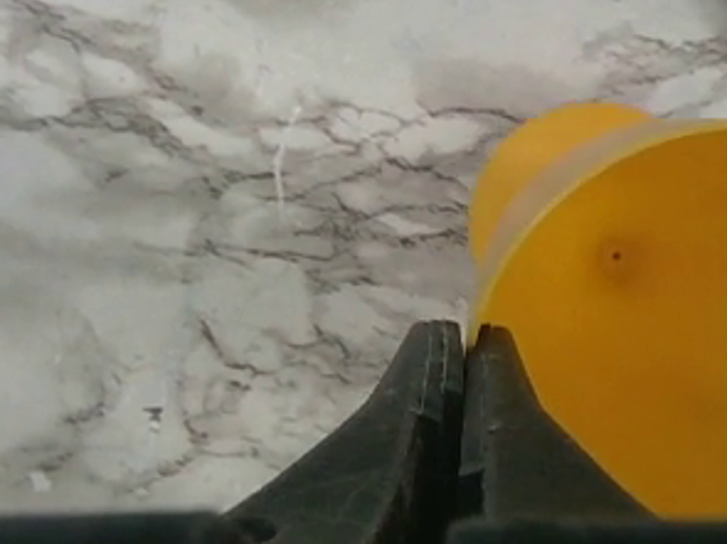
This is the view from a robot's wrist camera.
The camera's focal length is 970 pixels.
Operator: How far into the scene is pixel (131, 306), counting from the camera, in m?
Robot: Looks like 0.351 m.
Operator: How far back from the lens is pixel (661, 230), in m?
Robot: Maybe 0.193 m.
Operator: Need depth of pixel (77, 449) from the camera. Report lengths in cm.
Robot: The camera is 35.7 cm from pixel (77, 449).
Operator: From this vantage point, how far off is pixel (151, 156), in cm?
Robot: It's roughly 34.7 cm from the lens.
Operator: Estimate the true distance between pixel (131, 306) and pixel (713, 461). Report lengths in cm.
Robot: It comes to 22.6 cm.
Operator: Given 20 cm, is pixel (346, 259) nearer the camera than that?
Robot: no
